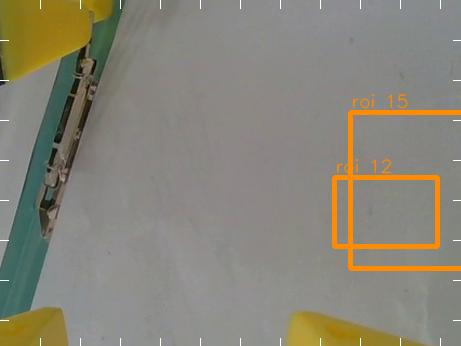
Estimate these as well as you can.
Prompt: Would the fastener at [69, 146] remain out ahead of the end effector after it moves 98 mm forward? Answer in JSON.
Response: {"estimate": true}

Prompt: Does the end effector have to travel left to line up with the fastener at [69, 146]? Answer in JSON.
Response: {"estimate": true}

